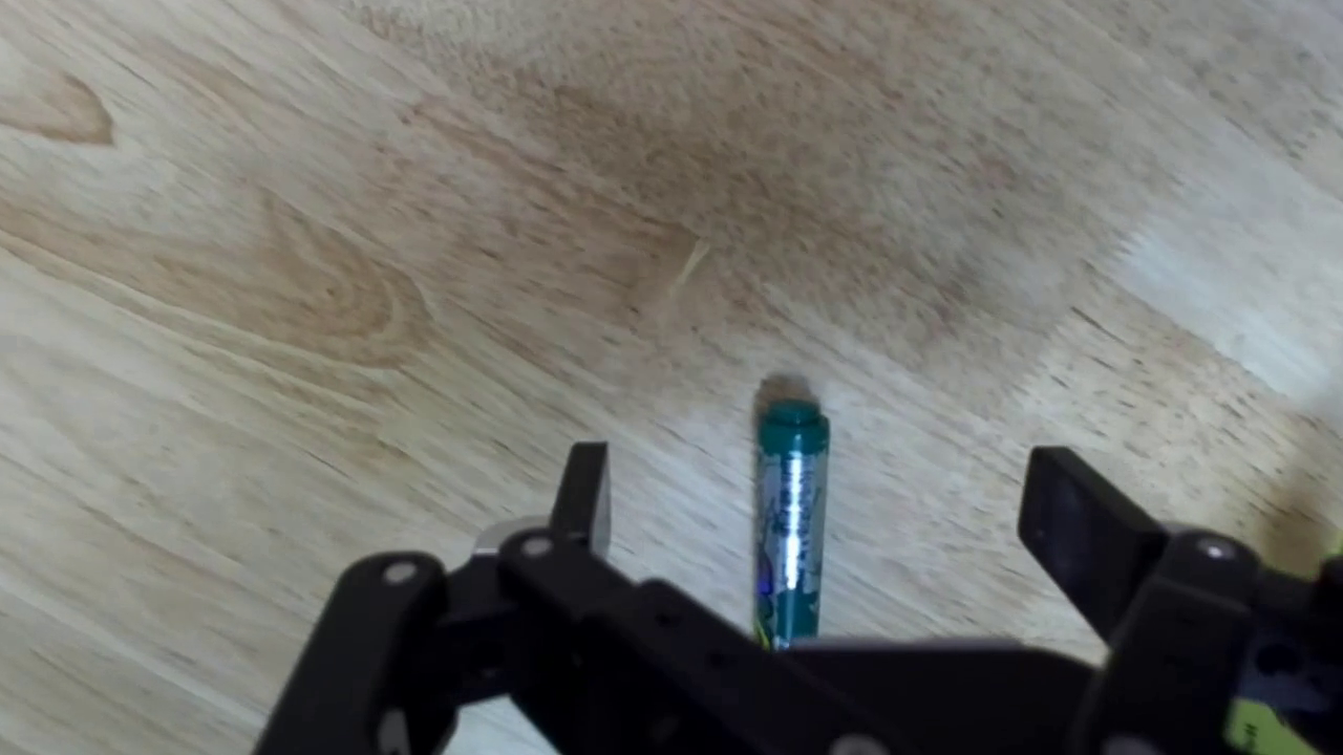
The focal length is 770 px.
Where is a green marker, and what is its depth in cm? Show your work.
Position in the image: (792, 524)
Opposite edges: (754, 522), (825, 525)
Apparent size = sqrt((825 - 754)^2 + (525 - 522)^2) = 71 px
Real size ≈ 2.0 cm
Distance = focal length * real size / apparent size = 770 * 2.0 / 71 = 21.7 cm
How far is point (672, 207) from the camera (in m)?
0.21
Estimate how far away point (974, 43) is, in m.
0.20
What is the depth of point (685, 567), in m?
0.23
